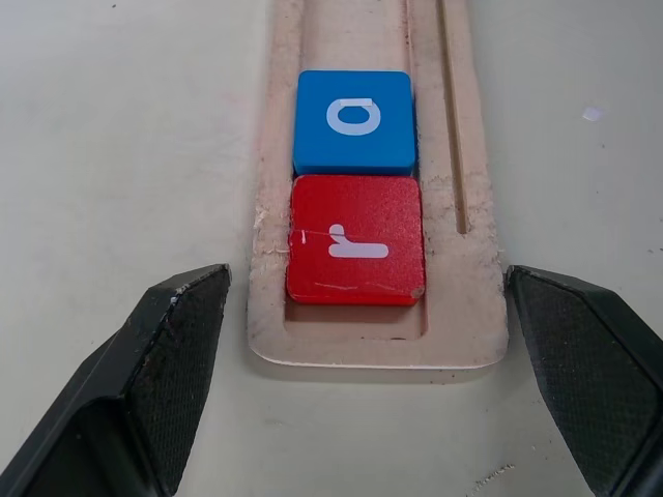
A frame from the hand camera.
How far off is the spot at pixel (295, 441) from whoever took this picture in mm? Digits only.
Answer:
89
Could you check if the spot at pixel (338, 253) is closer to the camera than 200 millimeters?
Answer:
yep
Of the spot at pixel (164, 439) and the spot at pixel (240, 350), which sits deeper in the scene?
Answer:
spot at pixel (240, 350)
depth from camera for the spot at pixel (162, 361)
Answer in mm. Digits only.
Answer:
67
